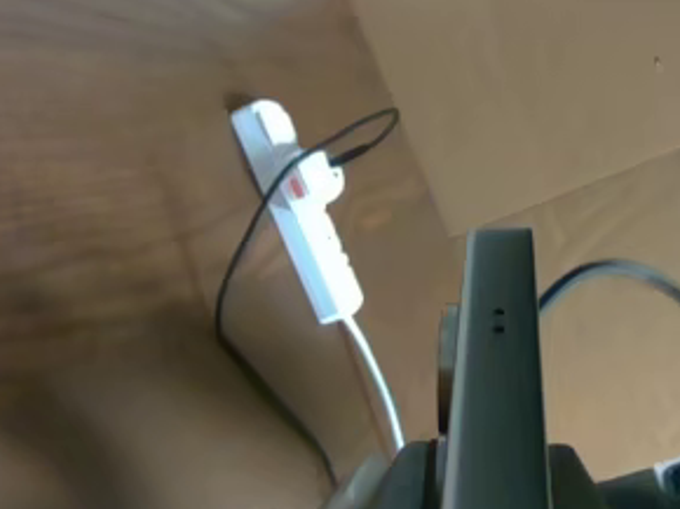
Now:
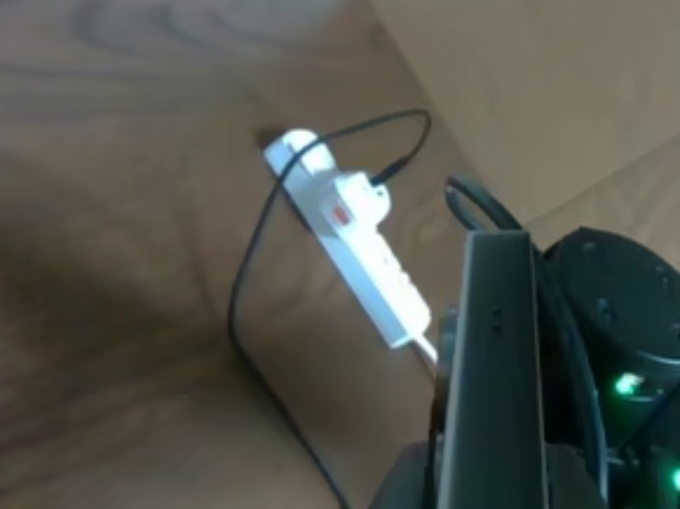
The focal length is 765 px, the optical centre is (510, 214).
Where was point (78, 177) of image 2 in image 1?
[56, 104]
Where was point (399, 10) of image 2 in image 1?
[375, 5]
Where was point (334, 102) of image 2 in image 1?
[301, 80]
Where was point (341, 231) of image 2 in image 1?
[293, 203]
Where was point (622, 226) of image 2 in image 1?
[555, 247]
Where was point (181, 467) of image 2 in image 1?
[113, 396]
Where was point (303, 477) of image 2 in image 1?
[223, 427]
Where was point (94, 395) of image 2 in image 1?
[43, 312]
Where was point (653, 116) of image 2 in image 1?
[599, 150]
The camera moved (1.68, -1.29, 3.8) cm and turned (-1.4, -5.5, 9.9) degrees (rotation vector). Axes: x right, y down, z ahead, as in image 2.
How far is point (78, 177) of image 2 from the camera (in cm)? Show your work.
Match in image 1: (56, 104)
Lens distortion: small
Without the rotation = (56, 104) rotated by (1.4, 5.5, -9.9) degrees = (136, 161)
Disparity in x = 136 - 78 = 58 px
Pixels from centre = 136 - 510 = -374 px
Depth = (focal length × move right - pixels from centre × move ahead) / disparity = (765 × 1.68 - (-374) × 3.8) / 58 = (1285.2 - (-1421.2)) / 58 = 2706.4 / 58 = 46.7 cm
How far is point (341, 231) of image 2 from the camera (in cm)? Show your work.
Match in image 1: (293, 203)
Lens distortion: small
Without the rotation = (293, 203) rotated by (1.4, 5.5, -9.9) degrees = (370, 215)
Disparity in x = 370 - 341 = 29 px
Pixels from centre = 370 - 510 = -140 px
Depth = (focal length × move right - pixels from centre × move ahead) / disparity = (765 × 1.68 - (-140) × 3.8) / 29 = (1285.2 - (-532)) / 29 = 1817.2 / 29 = 62.7 cm
